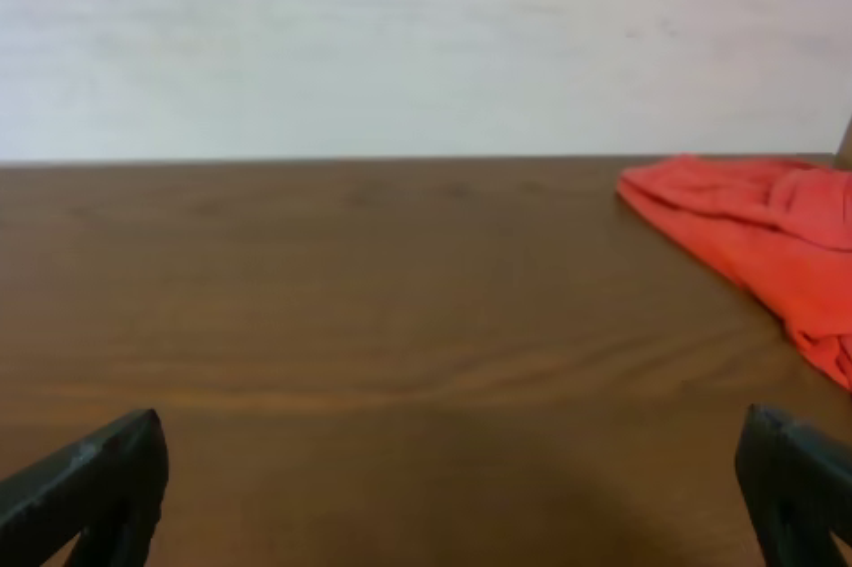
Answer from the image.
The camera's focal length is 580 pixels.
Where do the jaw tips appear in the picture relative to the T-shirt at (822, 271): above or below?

Below

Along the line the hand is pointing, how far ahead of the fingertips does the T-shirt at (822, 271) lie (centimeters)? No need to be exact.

About 31 centimeters

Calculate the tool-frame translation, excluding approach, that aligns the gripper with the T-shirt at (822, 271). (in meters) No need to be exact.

0.28 meters to the right, 0.13 meters down

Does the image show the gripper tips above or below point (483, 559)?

Above

